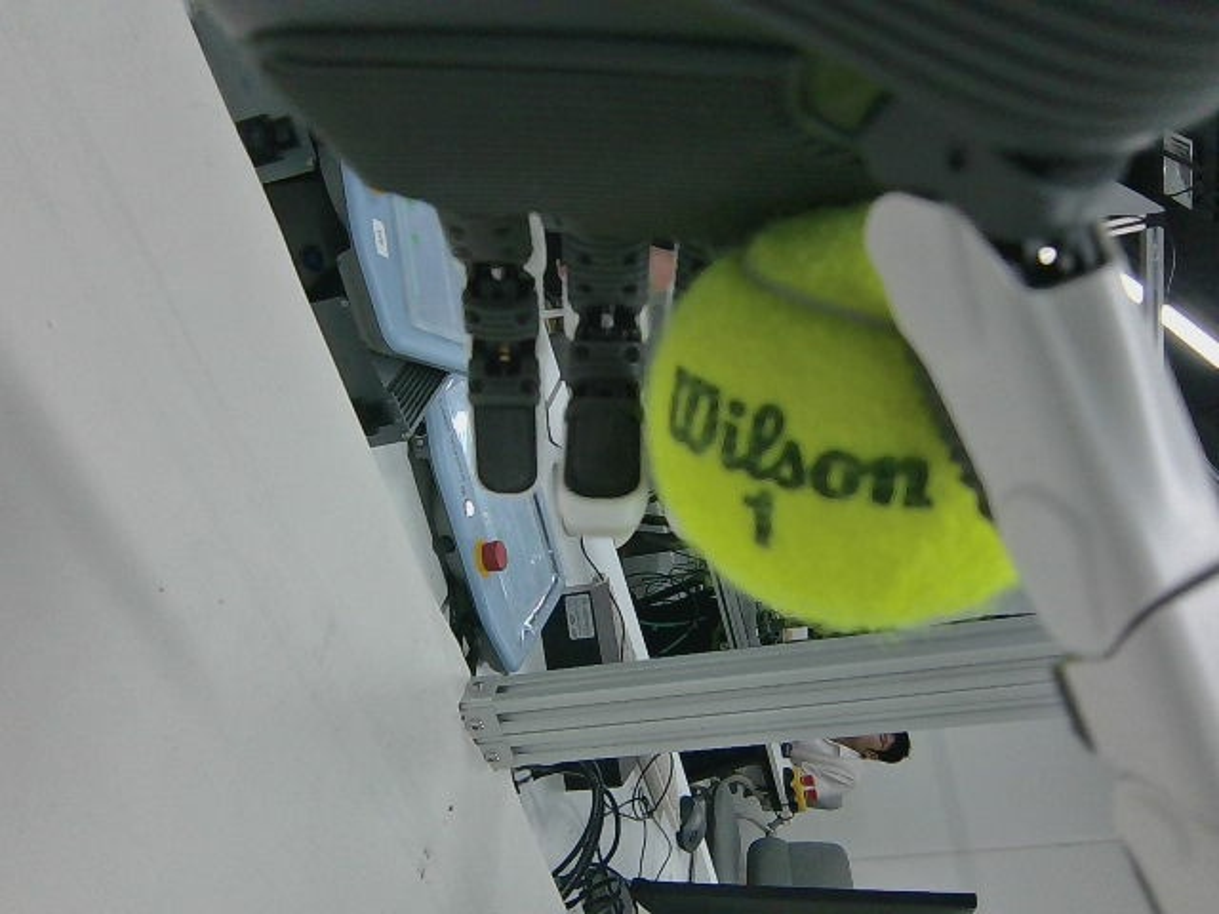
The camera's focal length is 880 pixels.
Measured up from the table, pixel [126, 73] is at 0.000 metres.
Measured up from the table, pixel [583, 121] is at 0.276 metres.
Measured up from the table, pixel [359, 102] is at 0.255 metres.
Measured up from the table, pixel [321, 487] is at 0.000 metres.
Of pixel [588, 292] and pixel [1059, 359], pixel [588, 292] is lower.
